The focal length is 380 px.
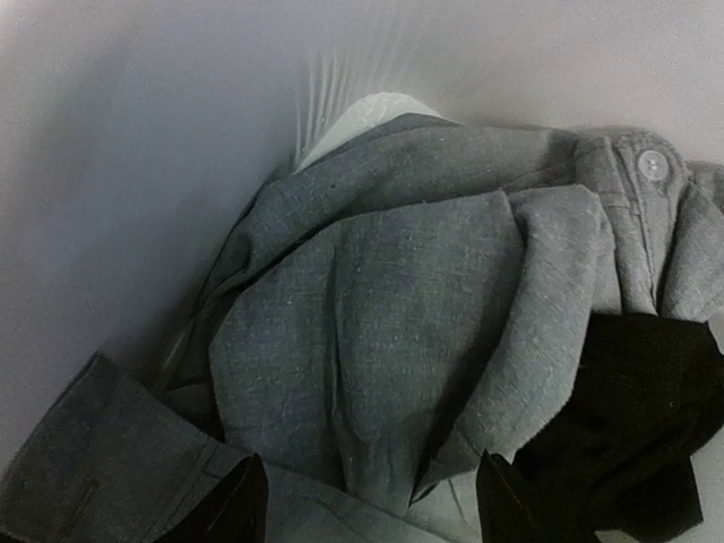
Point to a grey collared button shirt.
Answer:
(419, 307)

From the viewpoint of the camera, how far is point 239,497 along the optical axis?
7.2cm

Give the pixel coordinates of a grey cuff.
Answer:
(92, 454)

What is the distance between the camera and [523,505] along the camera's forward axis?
2.54 inches

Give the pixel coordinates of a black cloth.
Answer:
[634,420]

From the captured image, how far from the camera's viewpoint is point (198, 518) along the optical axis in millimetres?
61

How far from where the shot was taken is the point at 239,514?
2.77 inches

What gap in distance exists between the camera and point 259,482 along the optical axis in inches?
3.41

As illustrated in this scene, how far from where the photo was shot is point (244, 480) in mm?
78

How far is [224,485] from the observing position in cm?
7.4
